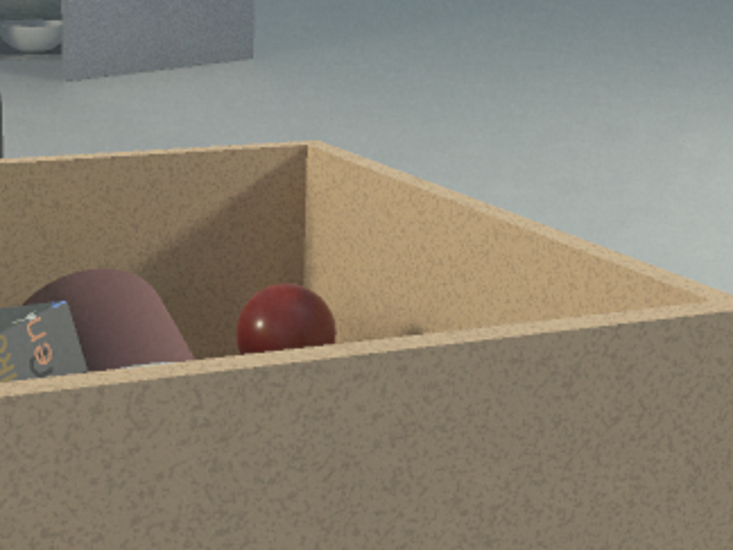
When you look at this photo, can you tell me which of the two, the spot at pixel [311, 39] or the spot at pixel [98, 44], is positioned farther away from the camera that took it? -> The spot at pixel [311, 39].
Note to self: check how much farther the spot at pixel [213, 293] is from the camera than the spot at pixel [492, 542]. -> 26.4 cm.
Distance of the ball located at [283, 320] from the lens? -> 56.7 cm.
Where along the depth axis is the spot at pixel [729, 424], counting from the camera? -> 44.9 cm.
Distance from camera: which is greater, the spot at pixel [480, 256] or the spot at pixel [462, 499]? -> The spot at pixel [480, 256].
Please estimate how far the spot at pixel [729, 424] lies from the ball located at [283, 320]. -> 18.4 cm.
